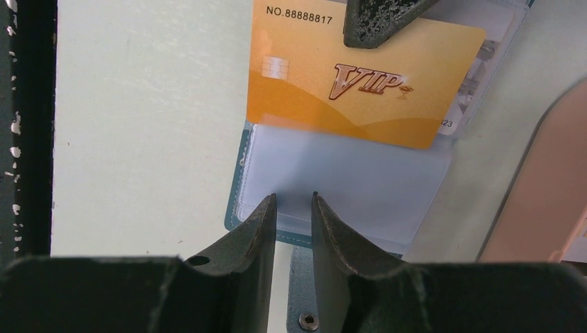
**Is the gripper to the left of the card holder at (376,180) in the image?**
Yes.

